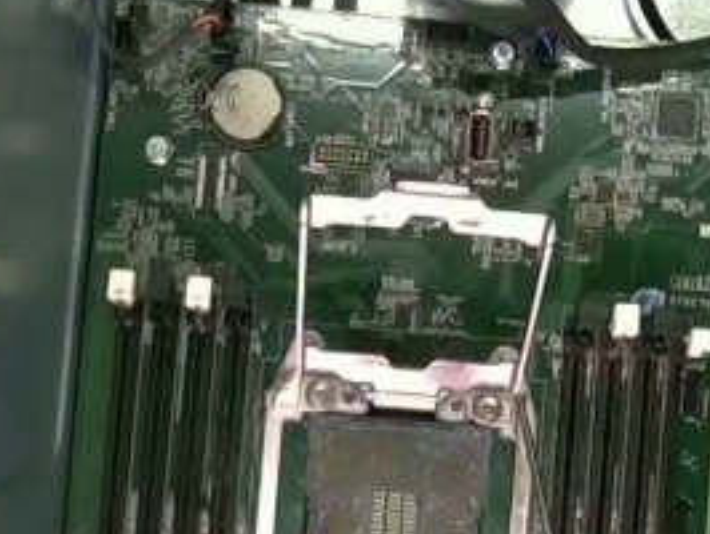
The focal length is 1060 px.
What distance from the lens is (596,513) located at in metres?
0.29

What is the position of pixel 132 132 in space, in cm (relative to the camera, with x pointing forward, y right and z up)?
(30.3, -6.3, 3.8)

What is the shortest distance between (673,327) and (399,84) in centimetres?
10.3

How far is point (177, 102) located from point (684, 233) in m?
0.15

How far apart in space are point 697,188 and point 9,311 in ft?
0.62

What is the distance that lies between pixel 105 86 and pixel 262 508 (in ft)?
0.42

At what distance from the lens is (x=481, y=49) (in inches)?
12.04

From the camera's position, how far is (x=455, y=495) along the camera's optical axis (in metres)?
0.29

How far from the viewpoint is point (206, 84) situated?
304 mm

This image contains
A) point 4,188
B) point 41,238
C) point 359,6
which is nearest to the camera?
point 4,188

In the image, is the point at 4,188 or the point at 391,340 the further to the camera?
the point at 391,340

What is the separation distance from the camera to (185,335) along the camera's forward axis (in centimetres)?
29.4

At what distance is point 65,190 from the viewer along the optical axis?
0.28 metres

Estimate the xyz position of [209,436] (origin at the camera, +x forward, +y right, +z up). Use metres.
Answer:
(0.294, -0.040, -0.047)

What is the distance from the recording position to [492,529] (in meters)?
0.29

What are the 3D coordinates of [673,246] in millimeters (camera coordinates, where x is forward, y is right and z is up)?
(301, 91, 6)

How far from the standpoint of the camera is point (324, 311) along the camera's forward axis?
0.30 m

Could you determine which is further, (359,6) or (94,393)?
(359,6)

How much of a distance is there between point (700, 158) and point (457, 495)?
4.68 inches

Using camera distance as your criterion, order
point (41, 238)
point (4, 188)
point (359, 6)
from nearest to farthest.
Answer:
point (4, 188), point (41, 238), point (359, 6)

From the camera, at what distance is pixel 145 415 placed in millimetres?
294

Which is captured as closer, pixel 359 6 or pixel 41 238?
pixel 41 238

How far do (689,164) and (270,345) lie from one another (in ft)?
0.43
